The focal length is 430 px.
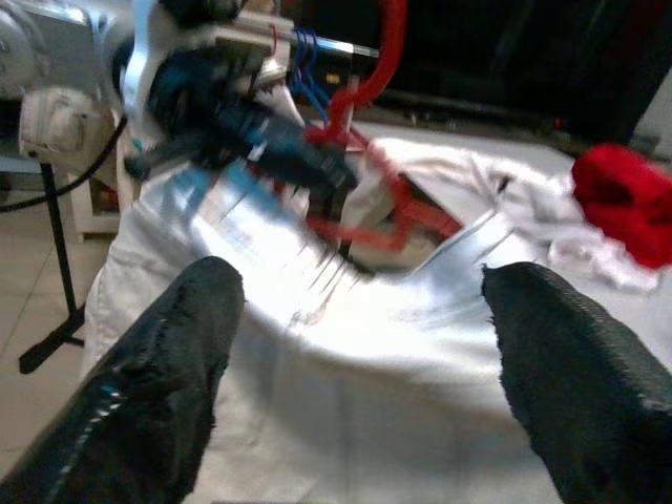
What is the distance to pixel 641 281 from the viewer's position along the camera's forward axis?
62.1cm

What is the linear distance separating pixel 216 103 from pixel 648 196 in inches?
25.07

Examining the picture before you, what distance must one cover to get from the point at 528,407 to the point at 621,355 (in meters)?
0.023

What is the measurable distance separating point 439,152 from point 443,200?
0.166 m

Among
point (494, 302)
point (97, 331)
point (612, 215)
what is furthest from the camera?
point (612, 215)

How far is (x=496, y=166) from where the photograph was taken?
826mm

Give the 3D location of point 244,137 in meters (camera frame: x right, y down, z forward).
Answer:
(-0.043, -0.051, 0.203)

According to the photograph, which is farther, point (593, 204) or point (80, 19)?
point (593, 204)

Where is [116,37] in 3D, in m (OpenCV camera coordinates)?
(-0.113, -0.107, 0.220)

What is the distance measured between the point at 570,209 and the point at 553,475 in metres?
0.693

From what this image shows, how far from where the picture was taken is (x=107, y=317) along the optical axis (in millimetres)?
303

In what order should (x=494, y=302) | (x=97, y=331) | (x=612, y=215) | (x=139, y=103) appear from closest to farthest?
(x=494, y=302) → (x=139, y=103) → (x=97, y=331) → (x=612, y=215)

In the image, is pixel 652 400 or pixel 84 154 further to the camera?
pixel 84 154

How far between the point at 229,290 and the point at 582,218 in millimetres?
705

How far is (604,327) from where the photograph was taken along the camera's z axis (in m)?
0.069

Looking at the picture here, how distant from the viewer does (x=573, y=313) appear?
74mm

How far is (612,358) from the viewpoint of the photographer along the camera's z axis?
6.3 centimetres

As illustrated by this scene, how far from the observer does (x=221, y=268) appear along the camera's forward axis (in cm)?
9.8

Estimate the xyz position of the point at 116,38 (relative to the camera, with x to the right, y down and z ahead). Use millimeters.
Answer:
(-113, -107, 221)

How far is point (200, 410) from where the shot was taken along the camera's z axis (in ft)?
0.231

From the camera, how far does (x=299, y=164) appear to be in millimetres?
197

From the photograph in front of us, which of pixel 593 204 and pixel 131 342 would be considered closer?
pixel 131 342
